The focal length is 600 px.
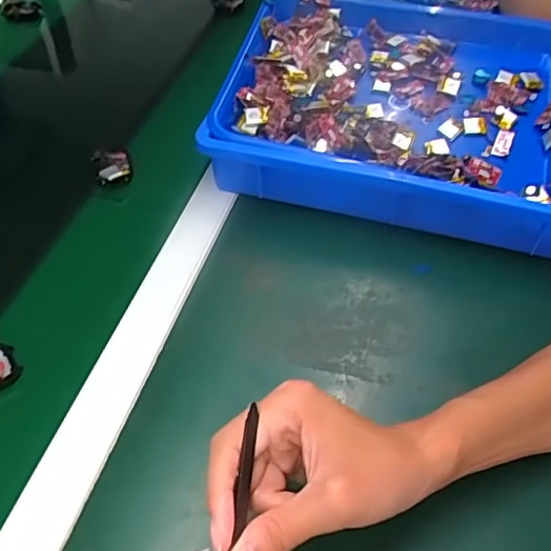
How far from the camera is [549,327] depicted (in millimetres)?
471

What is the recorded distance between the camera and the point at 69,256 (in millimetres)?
544

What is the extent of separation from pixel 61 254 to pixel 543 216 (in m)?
0.417

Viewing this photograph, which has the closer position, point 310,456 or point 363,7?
point 310,456

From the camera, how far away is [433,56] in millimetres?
620

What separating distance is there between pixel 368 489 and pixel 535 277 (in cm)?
30.1

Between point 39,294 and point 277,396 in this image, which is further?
point 39,294

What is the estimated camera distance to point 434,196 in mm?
499

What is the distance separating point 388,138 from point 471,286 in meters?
0.153

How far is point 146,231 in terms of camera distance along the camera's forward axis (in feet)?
1.859

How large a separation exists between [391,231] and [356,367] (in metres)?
0.157

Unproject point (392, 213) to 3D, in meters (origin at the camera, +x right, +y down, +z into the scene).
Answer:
(0.105, -0.055, 0.531)

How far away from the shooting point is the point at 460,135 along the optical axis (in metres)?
0.569

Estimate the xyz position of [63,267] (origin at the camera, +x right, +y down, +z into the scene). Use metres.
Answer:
(-0.189, -0.007, 0.538)

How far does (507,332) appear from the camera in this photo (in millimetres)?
474

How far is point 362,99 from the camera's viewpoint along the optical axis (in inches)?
23.45

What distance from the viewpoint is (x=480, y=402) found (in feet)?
1.154

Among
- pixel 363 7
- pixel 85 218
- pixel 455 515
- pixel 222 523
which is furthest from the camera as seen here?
pixel 363 7

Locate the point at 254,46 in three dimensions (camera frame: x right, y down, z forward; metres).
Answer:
(-0.022, -0.245, 0.644)

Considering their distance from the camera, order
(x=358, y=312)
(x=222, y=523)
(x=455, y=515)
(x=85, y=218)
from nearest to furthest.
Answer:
(x=222, y=523), (x=455, y=515), (x=358, y=312), (x=85, y=218)

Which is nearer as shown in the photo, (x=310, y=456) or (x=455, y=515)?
(x=310, y=456)

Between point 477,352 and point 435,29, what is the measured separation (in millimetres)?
368

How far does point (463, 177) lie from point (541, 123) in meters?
0.109
